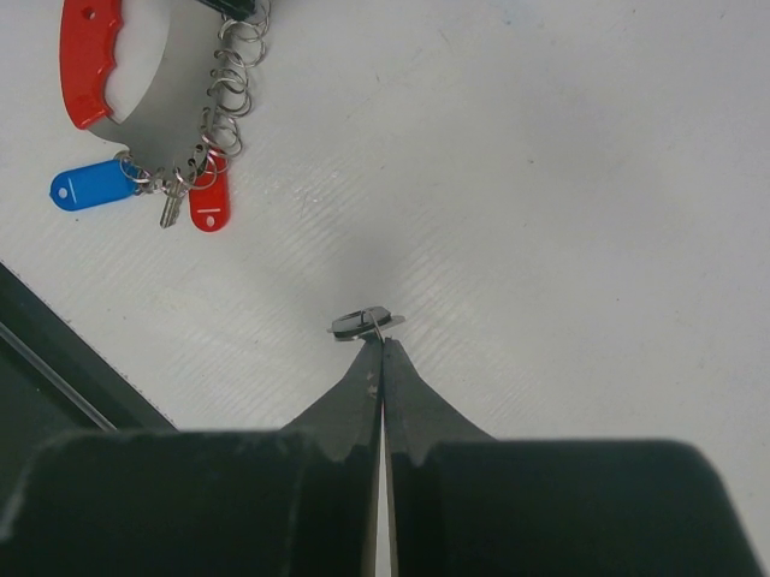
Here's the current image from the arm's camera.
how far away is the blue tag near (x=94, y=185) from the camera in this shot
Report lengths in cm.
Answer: Roughly 25.1cm
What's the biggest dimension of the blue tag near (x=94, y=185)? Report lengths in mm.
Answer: Roughly 43mm
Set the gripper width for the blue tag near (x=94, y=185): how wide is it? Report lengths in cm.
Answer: Roughly 2.1cm
